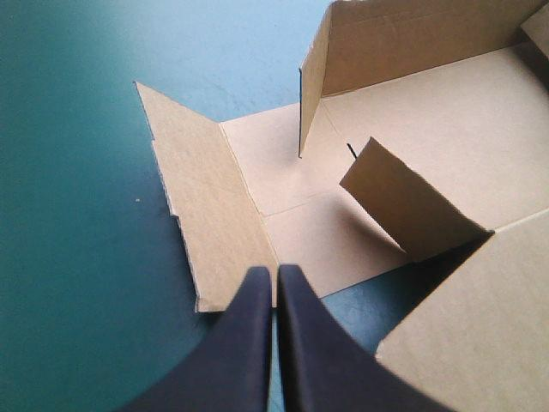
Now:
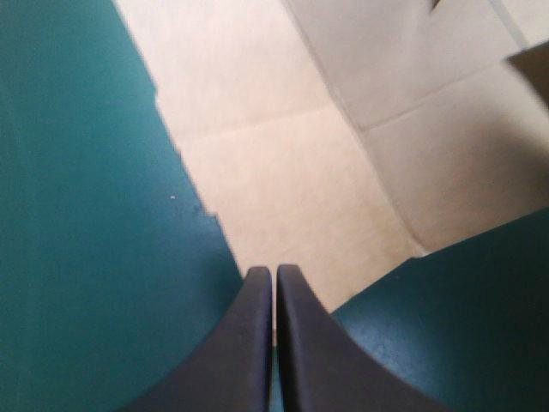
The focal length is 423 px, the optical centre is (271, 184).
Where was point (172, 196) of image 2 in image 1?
[137, 200]
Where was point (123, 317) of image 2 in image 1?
[92, 318]
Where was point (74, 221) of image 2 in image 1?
[41, 228]
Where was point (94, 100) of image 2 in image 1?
[59, 111]
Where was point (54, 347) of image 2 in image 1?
[25, 350]
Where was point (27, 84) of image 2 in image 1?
out of view
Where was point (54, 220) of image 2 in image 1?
[21, 228]
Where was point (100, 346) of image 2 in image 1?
[71, 347]
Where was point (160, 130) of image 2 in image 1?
[126, 137]
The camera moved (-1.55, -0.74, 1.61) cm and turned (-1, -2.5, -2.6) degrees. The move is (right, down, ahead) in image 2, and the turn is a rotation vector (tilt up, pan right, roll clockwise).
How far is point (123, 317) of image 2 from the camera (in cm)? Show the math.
Match in image 1: (92, 318)
Lens distortion: small
Corrected for the turn = (92, 318) rotated by (1, 2.5, 2.6) degrees = (109, 300)
Parallax in y = 300 - 317 = -17 px
Pixels from centre = 300 - 184 = 116 px
Depth = (focal length · move down - pixels from centre · move ahead) / parallax = (423 · (-0.74) - 116 · 1.61) / (-17) = (-313.02 - 186.76) / (-17) = -499.78 / (-17) = 29.4 cm
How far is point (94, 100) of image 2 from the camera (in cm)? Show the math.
Match in image 1: (59, 111)
Lens distortion: small
Corrected for the turn = (59, 111) rotated by (1, 2.5, 2.6) degrees = (85, 96)
Parallax in x = 85 - 94 = -9 px, too small to triangulate
Estimated depth ≈ 39.9 cm
